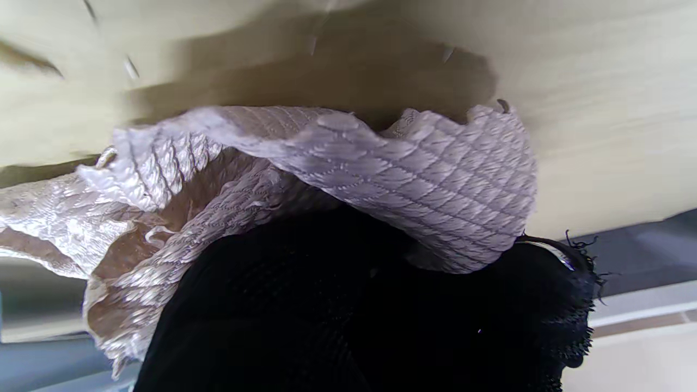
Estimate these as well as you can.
> How far is the surface at <570, 45> from where the picture was taken, in cm?
6.9 centimeters
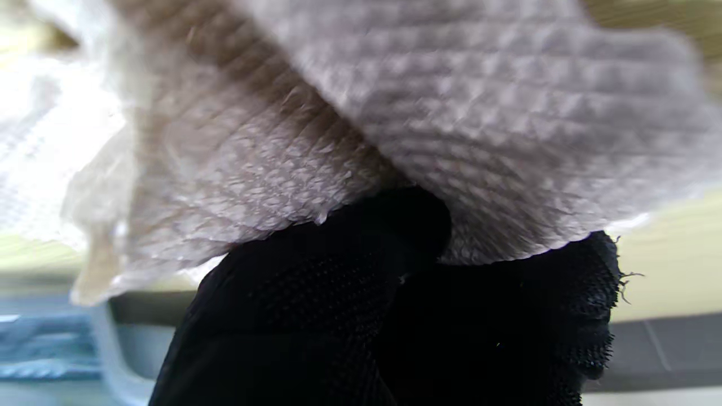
> How far is the surface at <22, 307> from where the picture was taken, in cm?
19.6 centimeters
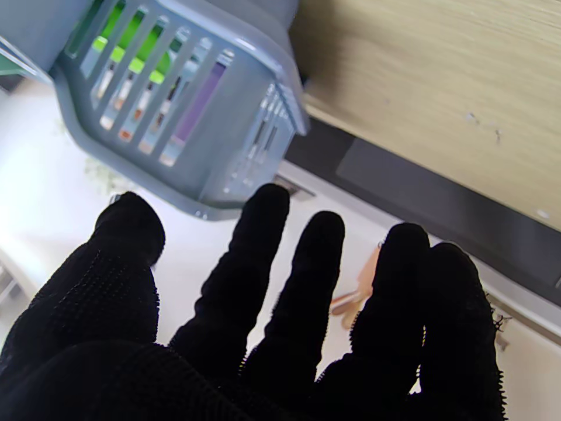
> How far is the rack at pixel <187, 105> from where the picture was taken, in cm?
24.3 centimeters
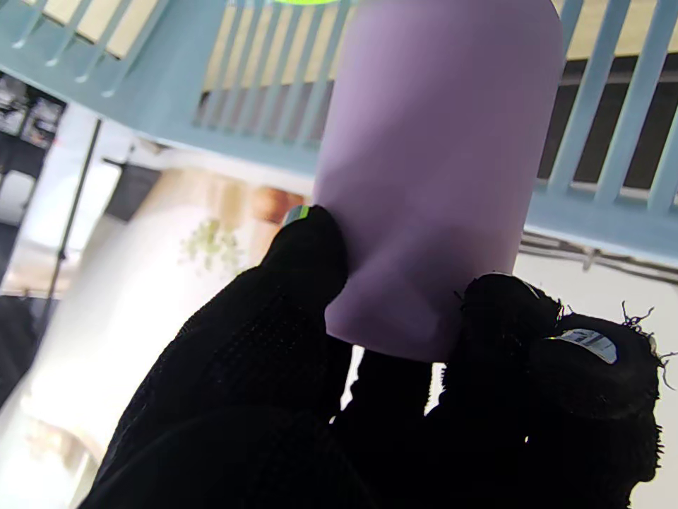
> How far is the cup at pixel <437, 163> from where the picture was taken, in cm?
10.6 centimeters
